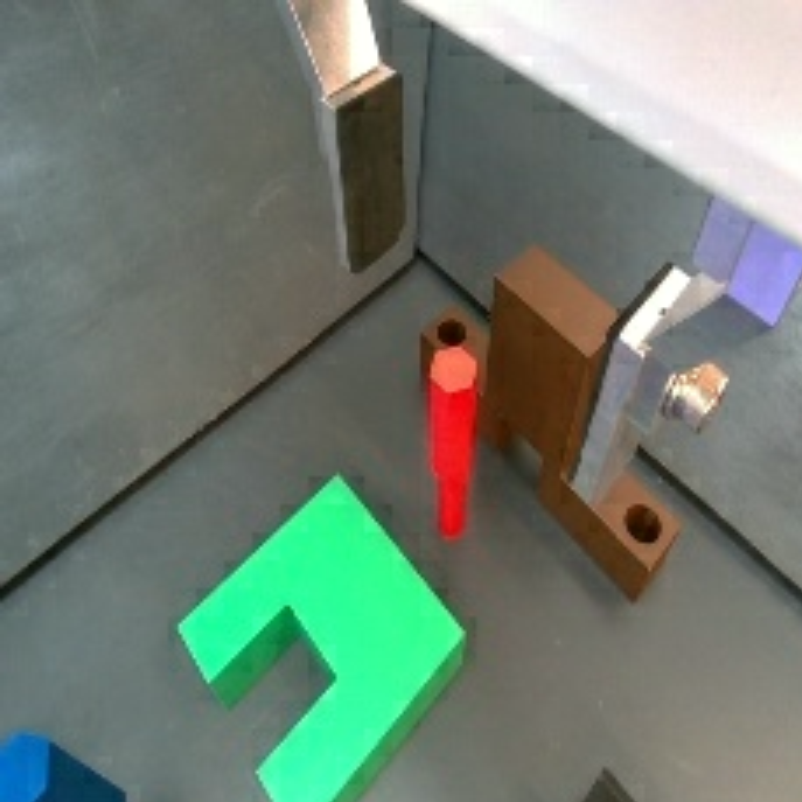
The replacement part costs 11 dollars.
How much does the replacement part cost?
The replacement part costs 11 dollars.
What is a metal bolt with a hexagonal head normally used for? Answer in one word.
Fastening
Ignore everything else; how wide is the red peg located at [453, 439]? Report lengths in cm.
1.9 centimeters
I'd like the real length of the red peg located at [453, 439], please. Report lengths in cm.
9.9 centimeters
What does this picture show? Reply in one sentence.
It shows the corner of a grey-walled bin holding a green U-shaped block, an upright red hexagonal peg, a brown part with two holes, and parts of blue and purple objects near the edges.
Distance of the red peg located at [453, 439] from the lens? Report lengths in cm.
26.3 centimeters
